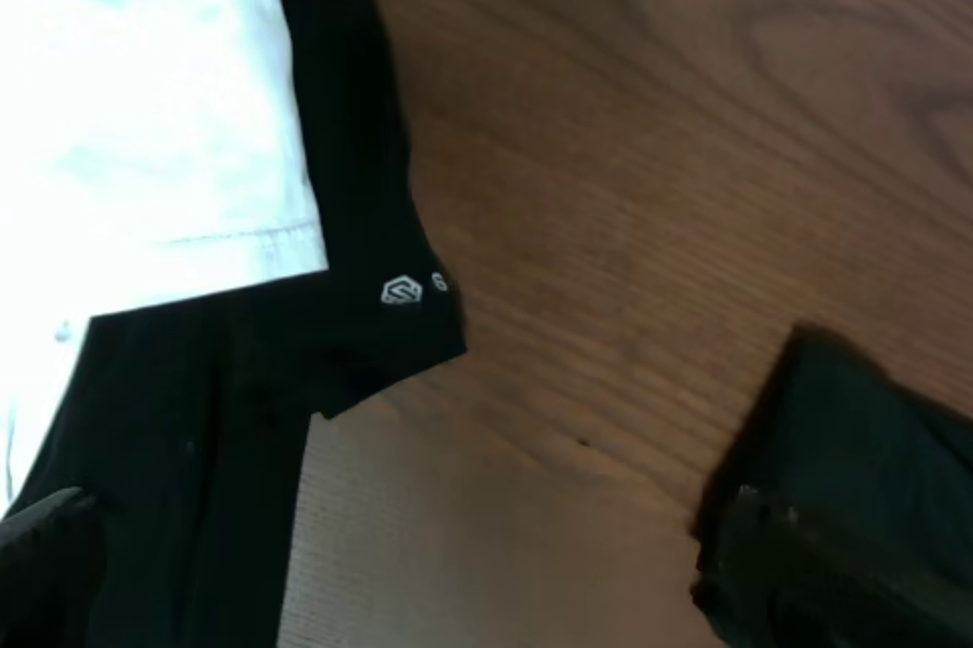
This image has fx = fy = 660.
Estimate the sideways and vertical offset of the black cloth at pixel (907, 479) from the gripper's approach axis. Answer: right 0.261 m, down 0.170 m
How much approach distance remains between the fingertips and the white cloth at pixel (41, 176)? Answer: around 0.190 m
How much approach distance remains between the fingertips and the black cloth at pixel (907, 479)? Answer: around 0.195 m
